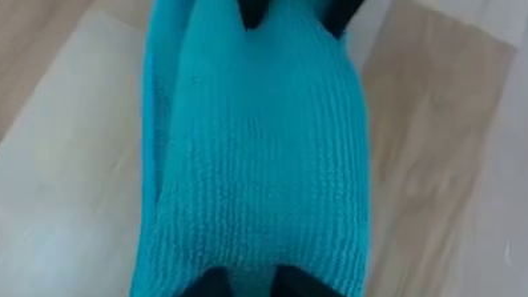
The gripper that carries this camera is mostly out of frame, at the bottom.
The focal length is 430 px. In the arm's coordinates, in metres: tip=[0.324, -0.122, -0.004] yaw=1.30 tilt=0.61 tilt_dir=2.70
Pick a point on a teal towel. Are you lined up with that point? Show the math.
Teal towel: pixel (256, 189)
Spot straight below the gripper: (248, 287)
Gap right in the image ≈ 0.000 m
Gap up in the image ≈ 0.023 m
Image right, in the arm's axes = (cos(yaw), sin(yaw)) = (cos(1.30), sin(1.30)) = (0.267, 0.964)
Image up, in the arm's axes = (-sin(yaw), cos(yaw)) = (-0.964, 0.267)
Move = gap right × image right + gap up × image up = 0.000 × (0.267, 0.964) + 0.023 × (-0.964, 0.267) = (-0.022, 0.006) m
Target = tip + move = (0.324, -0.122) + (-0.022, 0.006) = (0.302, -0.116) m
Distance to move = √((-0.022)² + 0.006²) = 0.023 m
Lined up (within 0.02 m)? 0.023 ≥ 0.02, so no
